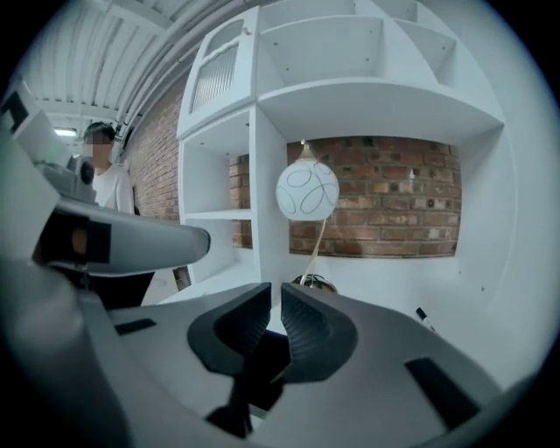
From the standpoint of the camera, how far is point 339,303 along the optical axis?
6.3 cm

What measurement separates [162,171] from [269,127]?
122.5 centimetres

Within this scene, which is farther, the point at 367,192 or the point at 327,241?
the point at 327,241

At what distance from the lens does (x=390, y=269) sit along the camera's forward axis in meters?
0.362

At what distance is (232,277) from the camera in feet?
1.475

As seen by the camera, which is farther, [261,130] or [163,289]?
[163,289]

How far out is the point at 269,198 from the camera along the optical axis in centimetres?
31.0

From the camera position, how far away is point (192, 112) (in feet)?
0.973

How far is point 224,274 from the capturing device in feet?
1.547

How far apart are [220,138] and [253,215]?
28.7 cm

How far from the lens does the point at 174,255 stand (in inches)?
2.50

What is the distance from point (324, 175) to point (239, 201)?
1.668 ft

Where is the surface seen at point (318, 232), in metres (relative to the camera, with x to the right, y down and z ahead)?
(0.162, 0.054, 0.520)

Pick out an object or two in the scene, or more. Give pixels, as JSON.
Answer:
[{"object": "person", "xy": [105, 189]}]

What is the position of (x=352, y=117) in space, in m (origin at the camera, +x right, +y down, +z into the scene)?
(0.193, -0.268, 0.271)

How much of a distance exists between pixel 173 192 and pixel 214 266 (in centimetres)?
80.7

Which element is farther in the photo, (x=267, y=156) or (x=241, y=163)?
(x=241, y=163)

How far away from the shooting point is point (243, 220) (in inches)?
25.40
